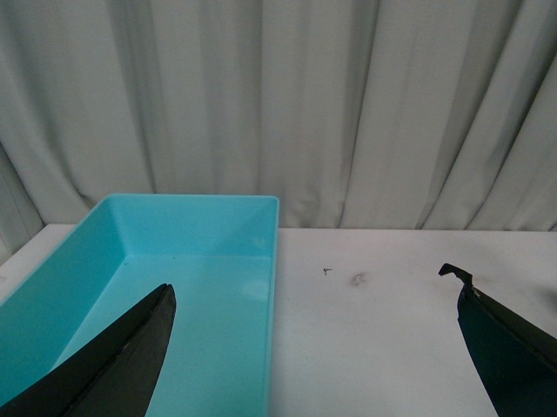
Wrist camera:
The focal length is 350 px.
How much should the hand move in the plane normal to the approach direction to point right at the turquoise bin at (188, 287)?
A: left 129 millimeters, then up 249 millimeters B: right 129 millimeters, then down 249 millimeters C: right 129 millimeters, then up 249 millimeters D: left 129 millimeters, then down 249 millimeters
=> D
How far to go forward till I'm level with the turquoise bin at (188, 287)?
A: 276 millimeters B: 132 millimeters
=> A
